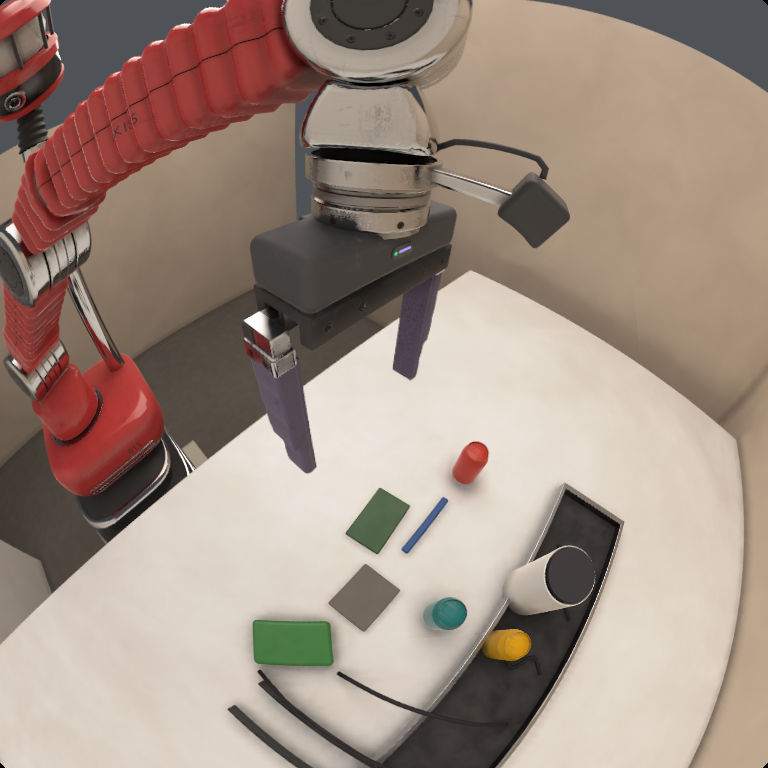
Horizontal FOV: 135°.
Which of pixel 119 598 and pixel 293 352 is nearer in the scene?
pixel 293 352

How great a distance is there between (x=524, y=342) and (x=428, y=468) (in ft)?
1.90

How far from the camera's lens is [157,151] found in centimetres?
11.8

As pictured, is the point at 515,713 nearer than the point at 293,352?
No

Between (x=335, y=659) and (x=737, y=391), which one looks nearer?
(x=335, y=659)

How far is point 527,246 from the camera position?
1.25 meters

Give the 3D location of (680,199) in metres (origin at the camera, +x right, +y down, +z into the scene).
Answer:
(1.082, -0.673, 0.691)

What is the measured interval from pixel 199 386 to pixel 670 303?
238.1 centimetres

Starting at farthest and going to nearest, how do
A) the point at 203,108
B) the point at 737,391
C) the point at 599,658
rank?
1. the point at 737,391
2. the point at 599,658
3. the point at 203,108

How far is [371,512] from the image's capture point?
0.58 meters

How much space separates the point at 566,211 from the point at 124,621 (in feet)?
2.62

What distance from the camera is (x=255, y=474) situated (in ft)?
2.01

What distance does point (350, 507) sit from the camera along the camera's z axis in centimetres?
58.8

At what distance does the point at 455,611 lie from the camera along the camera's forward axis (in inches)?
15.20

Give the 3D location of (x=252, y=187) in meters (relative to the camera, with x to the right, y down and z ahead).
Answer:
(-0.916, -1.369, 1.852)

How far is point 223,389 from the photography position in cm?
168.3

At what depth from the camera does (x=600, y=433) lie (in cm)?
75.4

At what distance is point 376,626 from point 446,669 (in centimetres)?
14.6

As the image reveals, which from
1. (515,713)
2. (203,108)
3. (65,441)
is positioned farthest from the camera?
(65,441)

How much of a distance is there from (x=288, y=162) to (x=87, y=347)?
188.8cm

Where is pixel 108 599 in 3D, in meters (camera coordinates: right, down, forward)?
(-0.535, 0.419, 0.367)

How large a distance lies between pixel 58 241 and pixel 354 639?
0.68 m

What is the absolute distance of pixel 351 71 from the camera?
81mm
